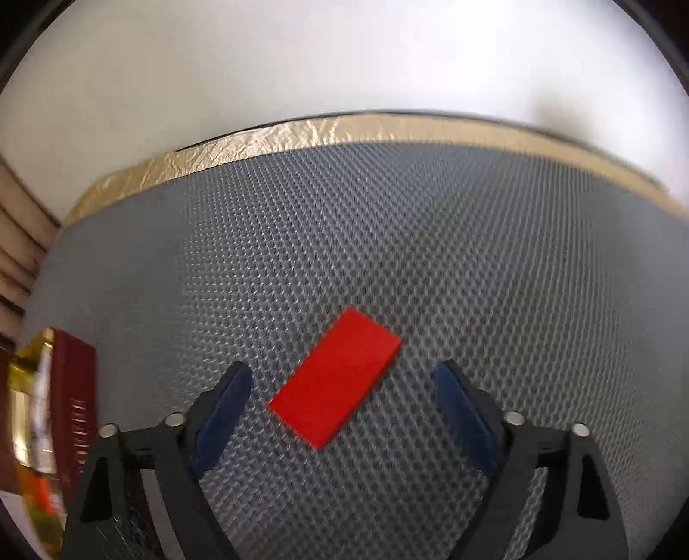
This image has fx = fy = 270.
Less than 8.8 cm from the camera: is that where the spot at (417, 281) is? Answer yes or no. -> no
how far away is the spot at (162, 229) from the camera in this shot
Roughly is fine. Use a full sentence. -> Looking through the camera, the spot at (162, 229) is about 20 cm away.
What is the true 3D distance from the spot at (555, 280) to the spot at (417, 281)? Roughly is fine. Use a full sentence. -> The distance of the spot at (555, 280) from the spot at (417, 281) is about 10 cm.
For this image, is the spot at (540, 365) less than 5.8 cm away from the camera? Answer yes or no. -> no
